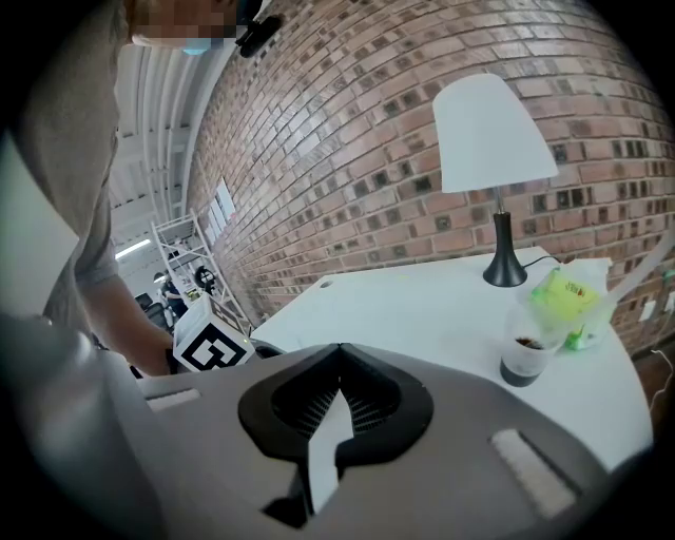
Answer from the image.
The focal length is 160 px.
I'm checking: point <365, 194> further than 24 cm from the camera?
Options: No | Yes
Yes

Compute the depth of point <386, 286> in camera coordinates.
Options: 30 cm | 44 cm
44 cm

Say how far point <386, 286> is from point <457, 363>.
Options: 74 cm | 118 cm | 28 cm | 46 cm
28 cm

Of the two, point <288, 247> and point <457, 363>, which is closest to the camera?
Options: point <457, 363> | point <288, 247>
point <457, 363>

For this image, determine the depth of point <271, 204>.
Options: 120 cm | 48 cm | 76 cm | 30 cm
76 cm

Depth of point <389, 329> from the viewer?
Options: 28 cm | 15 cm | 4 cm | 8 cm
28 cm

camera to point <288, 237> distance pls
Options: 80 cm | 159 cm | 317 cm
80 cm

